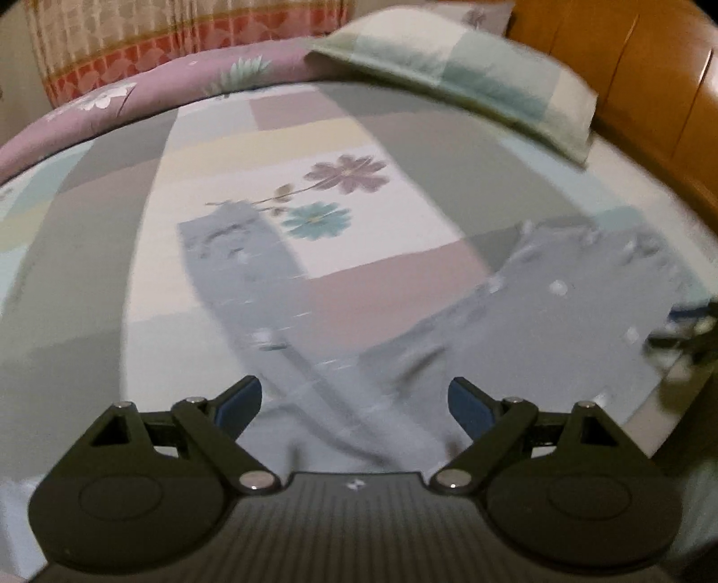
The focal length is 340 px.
> Depth of point (309, 200) from the viewer?
(1) 61.3 centimeters
(2) 37.8 centimeters
(2)
> Estimate the distance between the camera and point (252, 169).
(1) 42.3 centimeters
(2) 23.2 centimeters
(1)
> For point (447, 66) and the patchwork floral bedsheet at pixel (314, 135), whose distance to the camera is larger?
(1) point (447, 66)
(2) the patchwork floral bedsheet at pixel (314, 135)
(1)
> I want to know how far point (513, 50) is from the camera.
(1) 52.7 centimeters
(2) 36.0 centimeters
(1)
> Given point (536, 442) and point (360, 285), return the one closer to the camera.
(1) point (536, 442)
(2) point (360, 285)
(1)
> What depth would a depth sensor at the camera report for point (227, 324)?
(1) 6.5 centimeters
(2) 52.3 centimeters
(3) 26.1 centimeters
(4) 13.0 centimeters
(3)
